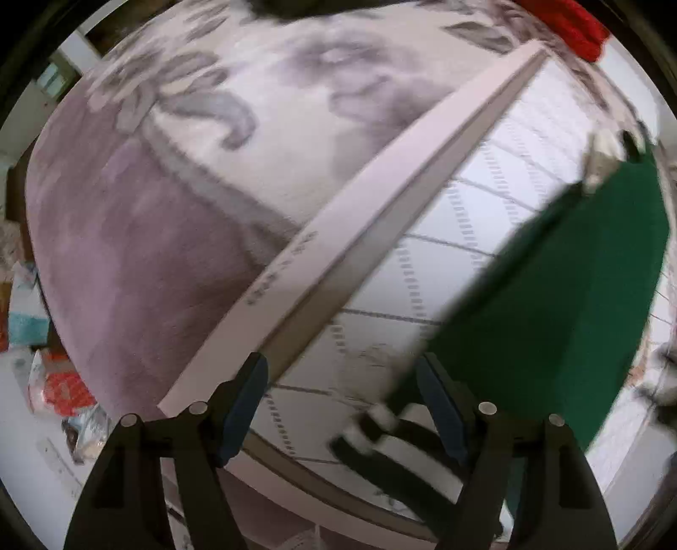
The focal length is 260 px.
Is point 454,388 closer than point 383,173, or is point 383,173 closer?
point 454,388

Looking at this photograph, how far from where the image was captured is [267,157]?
0.547ft

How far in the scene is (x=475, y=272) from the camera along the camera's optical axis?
0.176 m

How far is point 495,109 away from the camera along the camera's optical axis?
190mm

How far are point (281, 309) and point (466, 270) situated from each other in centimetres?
13.3

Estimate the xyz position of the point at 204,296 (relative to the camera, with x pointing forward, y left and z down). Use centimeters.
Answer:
(15.6, 9.0, 0.6)

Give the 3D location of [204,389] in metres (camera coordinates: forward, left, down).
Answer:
(0.148, 0.091, 0.069)

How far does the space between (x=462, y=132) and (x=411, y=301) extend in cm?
16.0

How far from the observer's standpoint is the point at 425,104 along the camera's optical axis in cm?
18.1

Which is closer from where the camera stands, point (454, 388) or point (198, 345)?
point (454, 388)

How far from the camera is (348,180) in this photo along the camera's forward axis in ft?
0.562

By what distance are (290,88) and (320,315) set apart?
190 millimetres

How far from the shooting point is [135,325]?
0.486ft

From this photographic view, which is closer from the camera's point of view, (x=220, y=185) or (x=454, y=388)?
(x=454, y=388)

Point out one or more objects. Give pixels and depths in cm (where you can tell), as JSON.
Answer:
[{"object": "carpet", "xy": [140, 236], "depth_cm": 15.4}, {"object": "cover", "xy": [499, 178], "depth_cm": 18.4}, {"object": "red cloth", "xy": [580, 25]}]

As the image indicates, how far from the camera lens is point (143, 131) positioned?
0.516ft

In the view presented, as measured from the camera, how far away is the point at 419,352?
0.553 ft

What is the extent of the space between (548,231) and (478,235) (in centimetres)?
8.1
